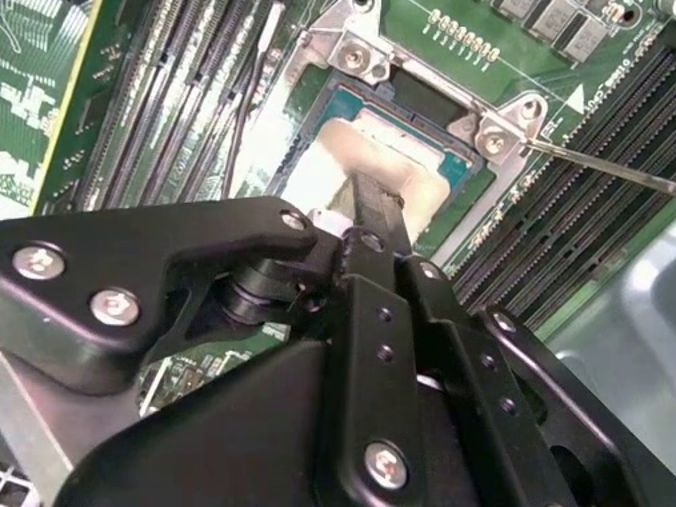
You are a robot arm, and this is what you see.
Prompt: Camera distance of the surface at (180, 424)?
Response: 6.4 centimetres

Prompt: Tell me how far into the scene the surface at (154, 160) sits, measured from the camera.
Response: 16.0 centimetres

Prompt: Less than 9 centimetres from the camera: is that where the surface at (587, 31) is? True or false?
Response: false

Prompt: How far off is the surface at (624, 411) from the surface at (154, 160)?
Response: 16.0 centimetres

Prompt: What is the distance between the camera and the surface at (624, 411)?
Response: 15.7 centimetres

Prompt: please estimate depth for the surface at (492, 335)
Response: 11.8 centimetres

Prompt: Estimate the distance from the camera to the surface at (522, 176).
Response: 16.1 centimetres

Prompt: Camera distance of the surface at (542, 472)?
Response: 7.8 centimetres

